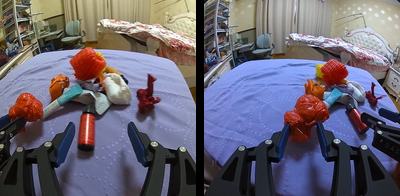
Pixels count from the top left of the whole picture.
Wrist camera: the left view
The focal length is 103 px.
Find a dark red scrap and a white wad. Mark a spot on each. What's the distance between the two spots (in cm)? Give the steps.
Dark red scrap: at (147, 98), depth ~ 17.5 cm
White wad: at (118, 90), depth ~ 17.6 cm
Gap in the image plane ~ 5.6 cm
Depth gap = 17.6 - 17.5 = 0.1 cm
Distance = sqrt(gap in the image plane**2 + depth gap**2) = sqrt(5.6**2 + 0.1**2) = 5.6 cm
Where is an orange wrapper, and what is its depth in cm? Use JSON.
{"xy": [58, 85], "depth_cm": 18.6}
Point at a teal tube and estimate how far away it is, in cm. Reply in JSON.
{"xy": [63, 100], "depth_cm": 17.5}
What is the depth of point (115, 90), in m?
0.179
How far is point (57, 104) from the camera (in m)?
0.172
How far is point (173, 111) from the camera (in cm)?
16.4
